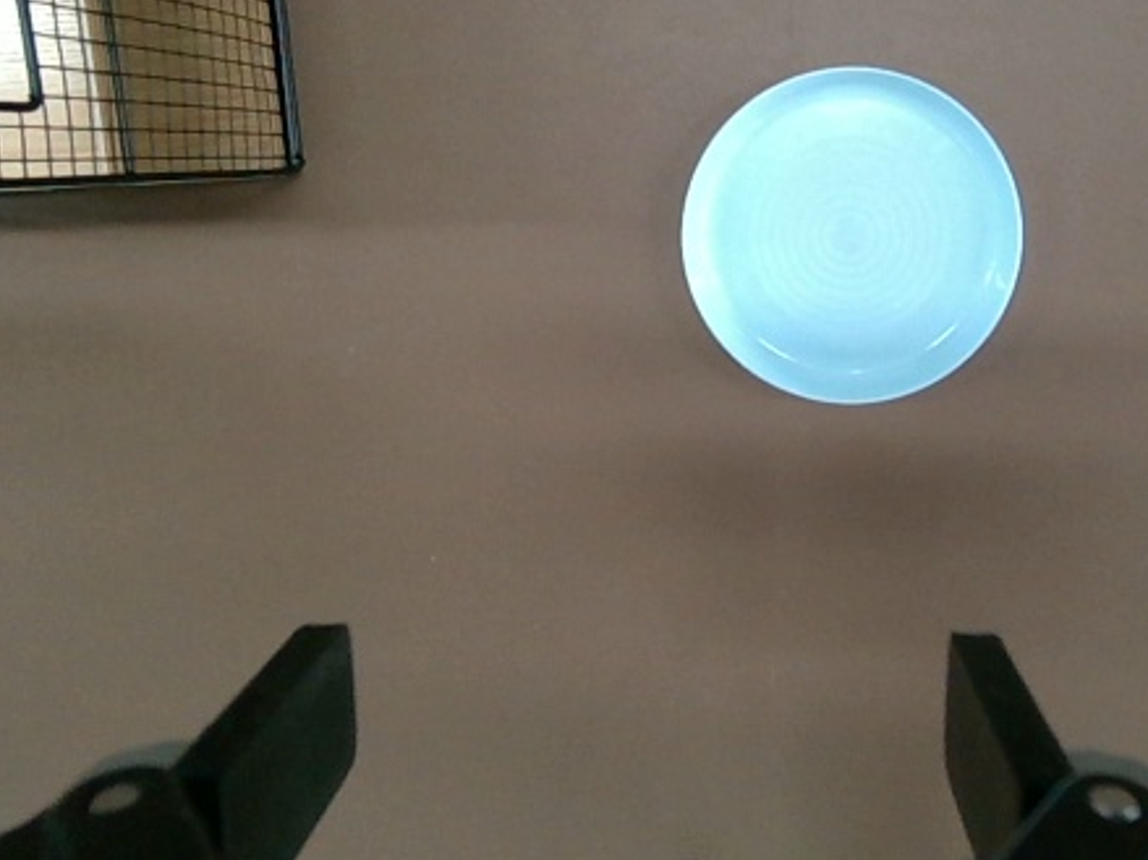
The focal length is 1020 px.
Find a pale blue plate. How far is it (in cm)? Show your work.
Position in the image: (853, 220)
Endpoints: (683, 236), (1021, 236)
Size in pixels = 1021 − 683 = 338 px
Physical size ≈ 18.4 cm
Distance = focal length × physical size / size in pixels = 1020 × 18.4 / 338 = 55.5 cm
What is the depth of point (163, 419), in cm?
63.7
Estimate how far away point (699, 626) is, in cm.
61.7
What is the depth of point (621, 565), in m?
0.617
